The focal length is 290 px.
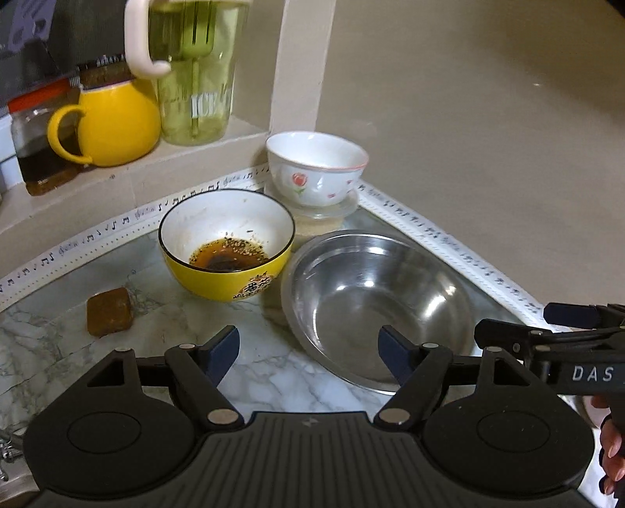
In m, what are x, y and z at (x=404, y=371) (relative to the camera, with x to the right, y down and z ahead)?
(0.037, 0.044, 0.106)

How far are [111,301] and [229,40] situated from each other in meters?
0.303

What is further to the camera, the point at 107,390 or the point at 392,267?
the point at 392,267

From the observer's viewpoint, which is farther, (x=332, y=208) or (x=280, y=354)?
(x=332, y=208)

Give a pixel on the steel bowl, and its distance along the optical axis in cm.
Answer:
[379, 309], 31.4 cm

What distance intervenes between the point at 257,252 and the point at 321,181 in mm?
109

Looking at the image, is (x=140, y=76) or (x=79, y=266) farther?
(x=79, y=266)

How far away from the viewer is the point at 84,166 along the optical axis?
22.7 cm

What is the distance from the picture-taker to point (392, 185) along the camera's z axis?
0.345 metres

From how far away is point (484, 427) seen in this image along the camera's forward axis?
49 mm

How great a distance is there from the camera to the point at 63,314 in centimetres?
23.2

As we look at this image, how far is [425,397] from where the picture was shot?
0.066 meters

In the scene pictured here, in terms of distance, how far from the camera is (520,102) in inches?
7.52

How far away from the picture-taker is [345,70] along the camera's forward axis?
31.1cm

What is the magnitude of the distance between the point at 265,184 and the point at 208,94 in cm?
12.5

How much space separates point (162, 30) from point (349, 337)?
364mm

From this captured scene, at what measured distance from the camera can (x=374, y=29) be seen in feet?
0.835

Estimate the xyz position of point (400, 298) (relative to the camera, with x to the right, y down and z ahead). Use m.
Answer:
(0.101, 0.043, 0.315)
